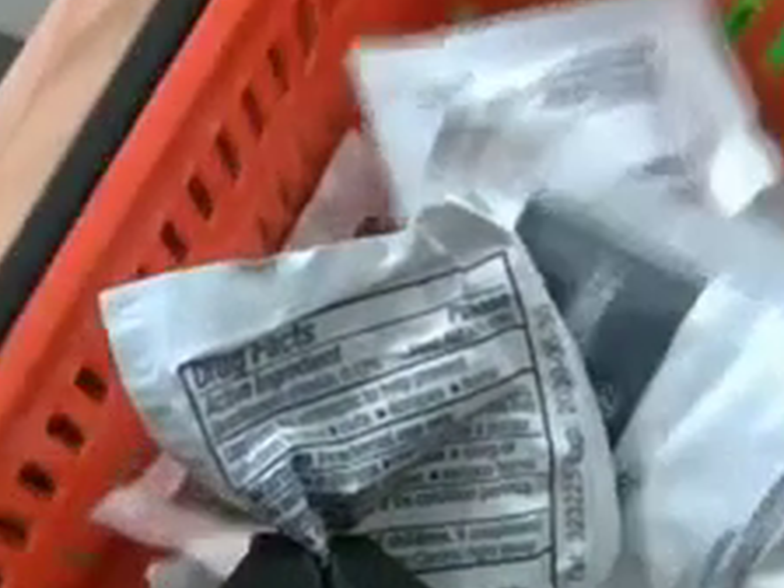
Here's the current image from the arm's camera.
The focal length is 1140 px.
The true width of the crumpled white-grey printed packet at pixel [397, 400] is 3.2cm.
